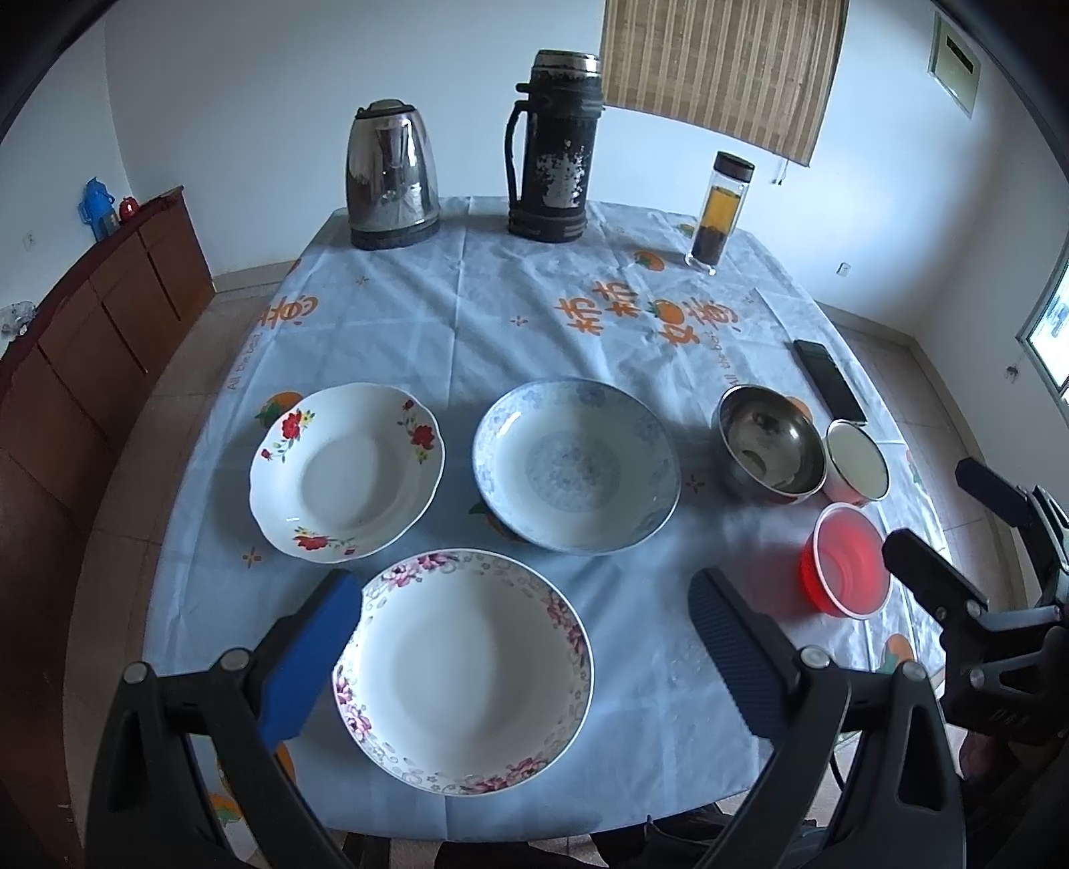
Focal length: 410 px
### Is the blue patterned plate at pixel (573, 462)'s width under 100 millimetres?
no

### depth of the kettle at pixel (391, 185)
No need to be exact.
It's 514 millimetres away.

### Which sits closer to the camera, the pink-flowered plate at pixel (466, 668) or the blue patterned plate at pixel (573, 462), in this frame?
It looks like the pink-flowered plate is nearer.

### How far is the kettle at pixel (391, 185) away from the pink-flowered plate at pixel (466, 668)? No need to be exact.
My estimate is 651 millimetres.

